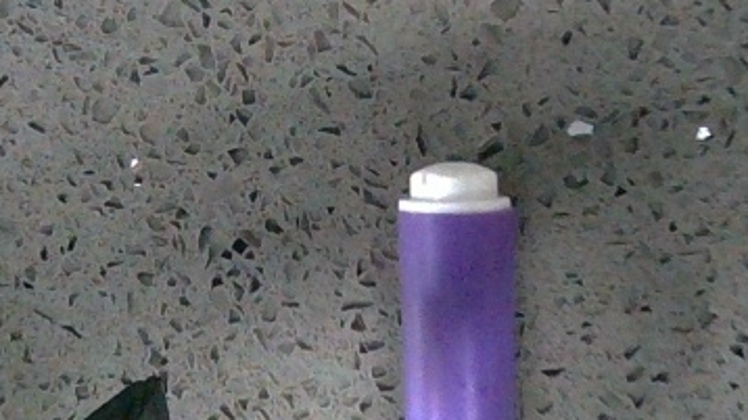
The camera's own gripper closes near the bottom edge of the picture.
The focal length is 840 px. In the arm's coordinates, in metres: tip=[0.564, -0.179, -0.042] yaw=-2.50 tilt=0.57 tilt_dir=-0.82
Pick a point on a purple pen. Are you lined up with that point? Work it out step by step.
Purple pen: at (456, 226)
Where the gripper would land: (487, 399)
Gap right in the image ≈ -0.004 m
Gap up in the image ≈ 0.023 m
Image right, in the arm's axes = (cos(yaw), sin(yaw)) = (cos(-2.50), sin(-2.50)) = (-0.801, -0.598)
Image up, in the arm's axes = (-sin(yaw), cos(yaw)) = (0.598, -0.801)
Move = gap right × image right + gap up × image up = -0.004 × (-0.801, -0.598) + 0.023 × (0.598, -0.801) = (0.017, -0.016) m
Goal = tip + move = (0.564, -0.179) + (0.017, -0.016) = (0.581, -0.195) m
Length of the move = √(0.017² + (-0.016)²) = 0.023 m
Lined up (within 0.02 m)? 0.023 ≥ 0.02, so no
